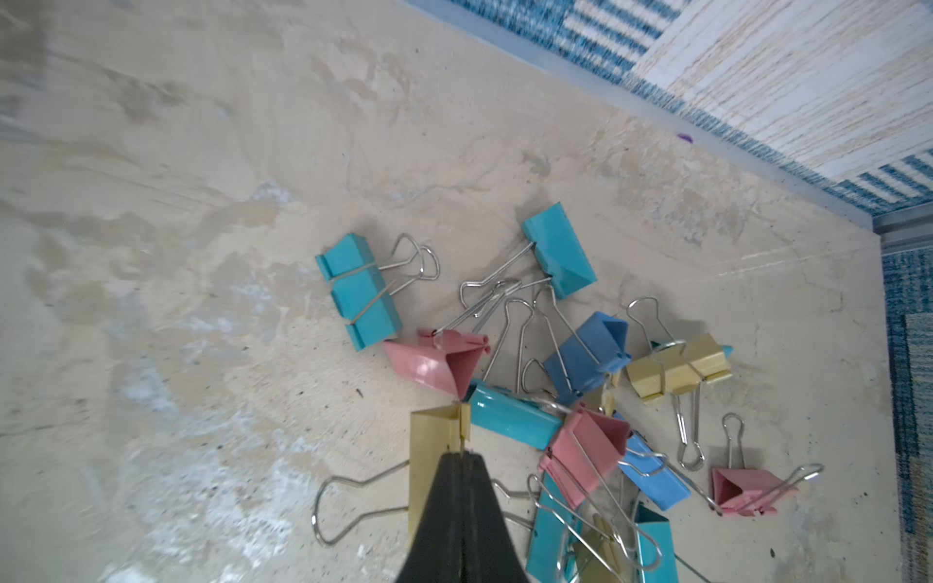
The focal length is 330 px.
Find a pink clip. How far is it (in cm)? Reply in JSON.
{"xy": [600, 432], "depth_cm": 15.2}
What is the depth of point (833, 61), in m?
0.23
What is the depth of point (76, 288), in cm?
14.6
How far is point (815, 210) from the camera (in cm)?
30.3
